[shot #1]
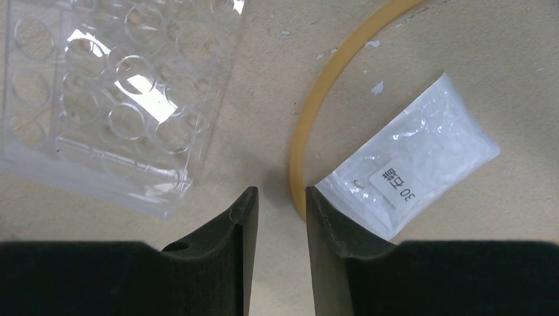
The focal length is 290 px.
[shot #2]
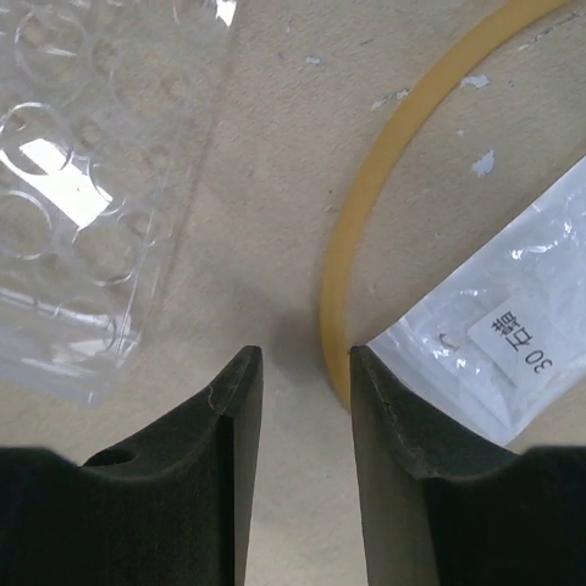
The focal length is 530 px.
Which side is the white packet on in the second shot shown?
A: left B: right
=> B: right
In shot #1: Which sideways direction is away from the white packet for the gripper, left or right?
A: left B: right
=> A: left
